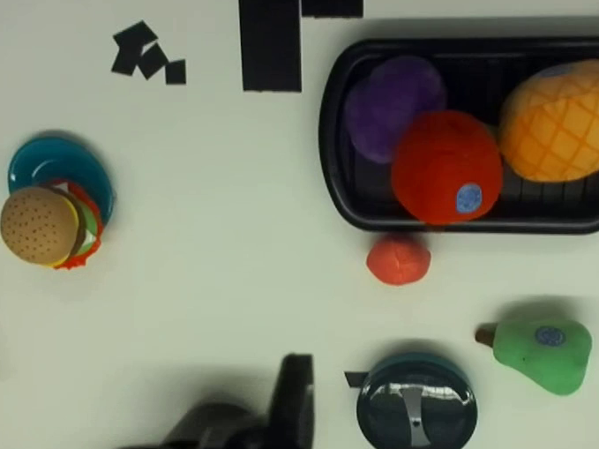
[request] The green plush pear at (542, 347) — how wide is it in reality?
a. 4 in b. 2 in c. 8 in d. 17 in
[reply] b. 2 in
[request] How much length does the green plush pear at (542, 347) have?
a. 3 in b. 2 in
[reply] a. 3 in
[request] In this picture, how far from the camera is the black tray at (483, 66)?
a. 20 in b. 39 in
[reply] a. 20 in
